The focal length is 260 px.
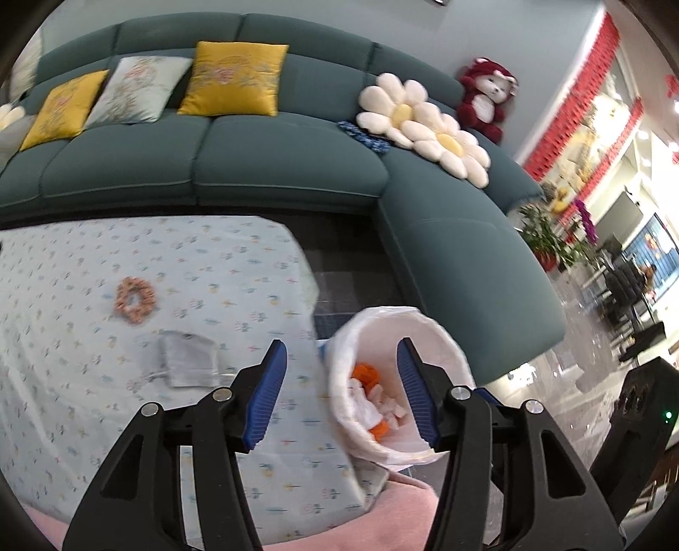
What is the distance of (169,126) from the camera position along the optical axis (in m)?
0.708

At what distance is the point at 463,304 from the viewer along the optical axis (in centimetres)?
63.0

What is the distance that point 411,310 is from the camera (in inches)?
17.07

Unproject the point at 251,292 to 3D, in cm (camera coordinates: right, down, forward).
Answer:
(-14.0, 2.7, 39.8)

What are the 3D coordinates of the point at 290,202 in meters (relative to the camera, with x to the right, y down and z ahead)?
(-0.179, -0.260, 0.903)

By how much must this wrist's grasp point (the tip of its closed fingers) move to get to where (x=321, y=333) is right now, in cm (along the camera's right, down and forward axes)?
(-6.7, 16.9, 76.2)

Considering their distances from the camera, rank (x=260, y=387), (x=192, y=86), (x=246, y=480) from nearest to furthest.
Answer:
(x=260, y=387)
(x=246, y=480)
(x=192, y=86)

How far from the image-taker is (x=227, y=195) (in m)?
0.782

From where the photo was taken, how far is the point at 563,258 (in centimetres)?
141.0

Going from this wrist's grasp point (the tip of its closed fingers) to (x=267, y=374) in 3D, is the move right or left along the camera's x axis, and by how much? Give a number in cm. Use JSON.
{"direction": "left", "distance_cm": 2.9}

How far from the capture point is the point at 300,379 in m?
0.338

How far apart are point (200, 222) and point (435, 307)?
23.79 inches

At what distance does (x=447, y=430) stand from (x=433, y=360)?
43.7cm

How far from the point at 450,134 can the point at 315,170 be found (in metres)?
0.902

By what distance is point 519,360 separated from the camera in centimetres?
62.2

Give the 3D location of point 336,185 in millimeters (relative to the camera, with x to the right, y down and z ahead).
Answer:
(-13, -316, 883)

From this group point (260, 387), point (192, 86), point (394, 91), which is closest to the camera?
point (260, 387)

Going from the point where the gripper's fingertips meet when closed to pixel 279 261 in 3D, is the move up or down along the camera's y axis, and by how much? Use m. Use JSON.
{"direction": "up", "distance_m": 0.059}

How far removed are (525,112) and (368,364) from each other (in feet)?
6.077

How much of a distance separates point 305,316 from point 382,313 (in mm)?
120

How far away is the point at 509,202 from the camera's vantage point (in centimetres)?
119.3

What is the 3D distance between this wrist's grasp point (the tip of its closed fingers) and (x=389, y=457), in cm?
25.2

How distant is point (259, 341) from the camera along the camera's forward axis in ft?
1.157

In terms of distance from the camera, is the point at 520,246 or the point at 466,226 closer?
the point at 466,226

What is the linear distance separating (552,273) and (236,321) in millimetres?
3049

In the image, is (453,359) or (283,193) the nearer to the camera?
(453,359)

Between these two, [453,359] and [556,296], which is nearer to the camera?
[453,359]
